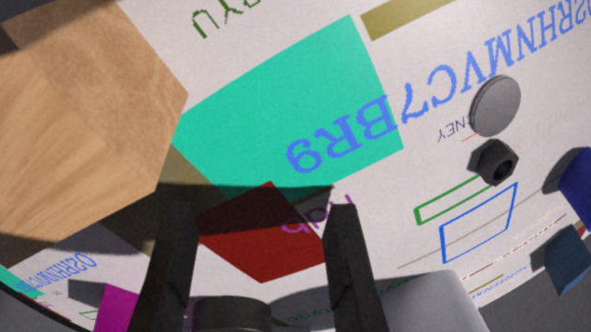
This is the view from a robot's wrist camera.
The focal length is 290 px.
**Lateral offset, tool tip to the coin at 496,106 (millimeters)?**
80 mm to the right

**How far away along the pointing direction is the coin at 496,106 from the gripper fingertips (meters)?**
~0.009 m

